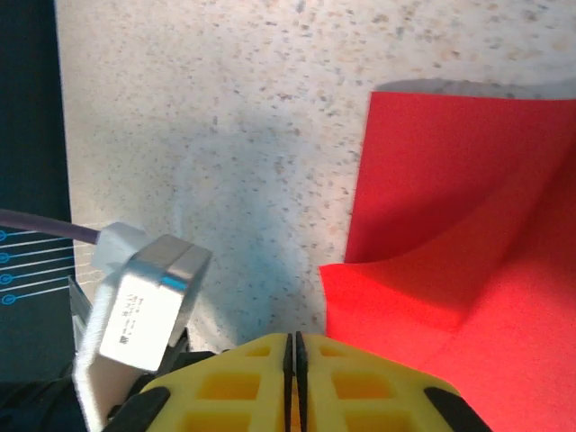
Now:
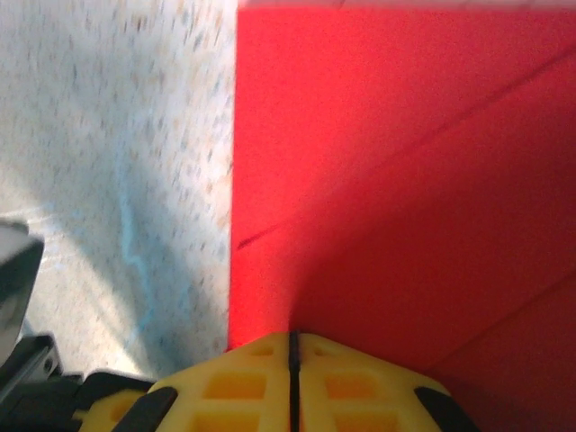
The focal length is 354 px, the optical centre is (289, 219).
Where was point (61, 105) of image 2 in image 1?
[194, 142]
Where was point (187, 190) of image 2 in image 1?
[306, 207]
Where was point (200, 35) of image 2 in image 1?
[333, 110]
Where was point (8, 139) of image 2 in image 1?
[125, 163]
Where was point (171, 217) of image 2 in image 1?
[288, 225]
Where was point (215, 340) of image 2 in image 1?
[314, 315]
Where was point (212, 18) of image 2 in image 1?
[344, 102]
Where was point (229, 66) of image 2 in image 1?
[354, 131]
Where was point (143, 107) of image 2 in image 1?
[276, 150]
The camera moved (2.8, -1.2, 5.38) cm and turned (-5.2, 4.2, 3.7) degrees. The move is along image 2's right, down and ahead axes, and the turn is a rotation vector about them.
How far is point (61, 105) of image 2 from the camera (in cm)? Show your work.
In image 1: (194, 142)
Lens distortion: small
With the camera's turn undone = (194, 142) rotated by (5.2, -4.2, -3.7) degrees = (157, 113)
Disparity in x = 157 − 61 = 96 px
Pixels from centre = 157 − 289 = -132 px
Depth = (focal length × move right − pixels from centre × move ahead) / disparity = (354 × 2.8 − (-132) × 5.38) / 96 = (991.2 − (-710.16)) / 96 = 1701.36 / 96 = 17.7 cm
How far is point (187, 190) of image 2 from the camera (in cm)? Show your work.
In image 1: (306, 207)
Lens distortion: small
With the camera's turn undone = (306, 207) rotated by (5.2, -4.2, -3.7) degrees = (278, 174)
Disparity in x = 278 − 187 = 91 px
Pixels from centre = 278 − 289 = -11 px
Depth = (focal length × move right − pixels from centre × move ahead) / disparity = (354 × 2.8 − (-11) × 5.38) / 91 = (991.2 − (-59.18)) / 91 = 1050.38 / 91 = 11.5 cm
